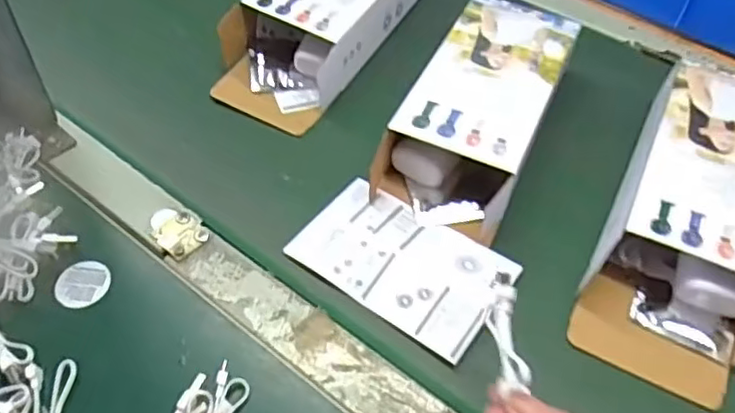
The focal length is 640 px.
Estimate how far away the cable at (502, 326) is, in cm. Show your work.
Endpoints: (497, 272), (519, 392)
True size ≈ 6.5 cm
Size in the image = √((519 - 497)² + (392 - 272)²) = 122 px
Depth = focal length · true size / size in the image = 640 · 6.5 / 122 = 34.1 cm
